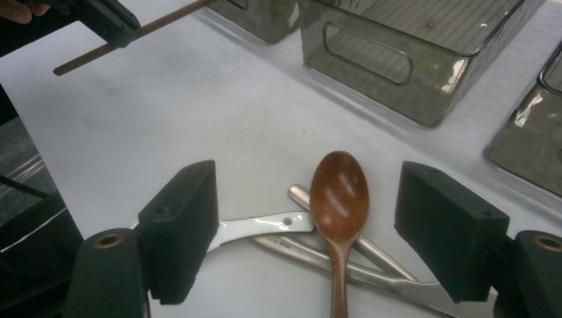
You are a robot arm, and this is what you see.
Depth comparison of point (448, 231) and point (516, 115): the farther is point (516, 115).
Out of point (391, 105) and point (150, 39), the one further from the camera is point (150, 39).
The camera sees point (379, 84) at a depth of 247 millimetres.
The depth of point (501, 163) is 212 millimetres.
